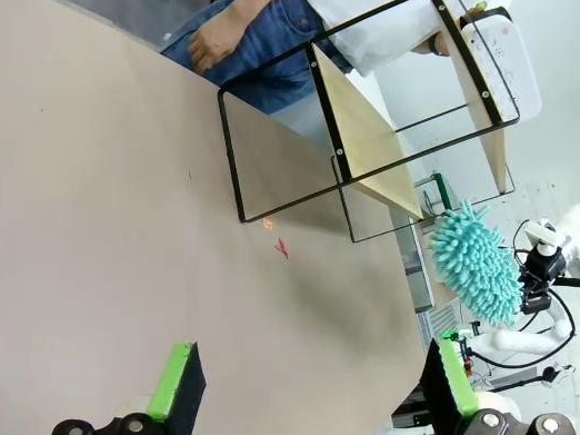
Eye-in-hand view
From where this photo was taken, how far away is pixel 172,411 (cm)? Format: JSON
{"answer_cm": 9.8}

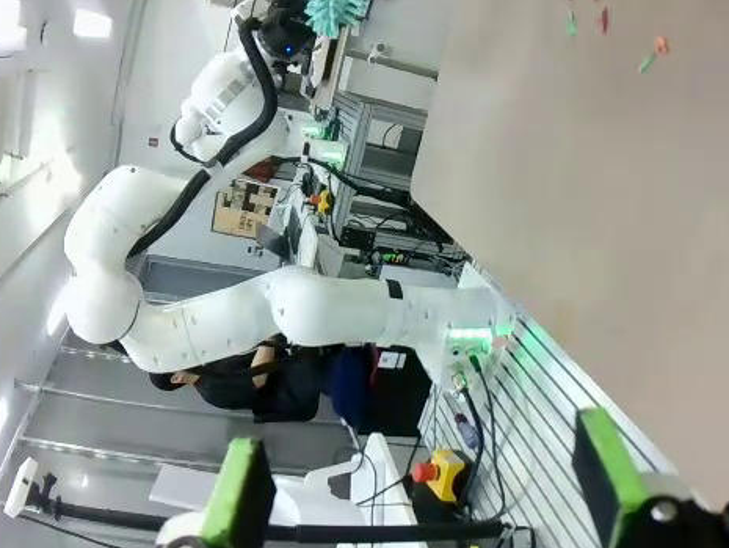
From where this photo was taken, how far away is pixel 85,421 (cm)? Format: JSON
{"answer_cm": 385.2}

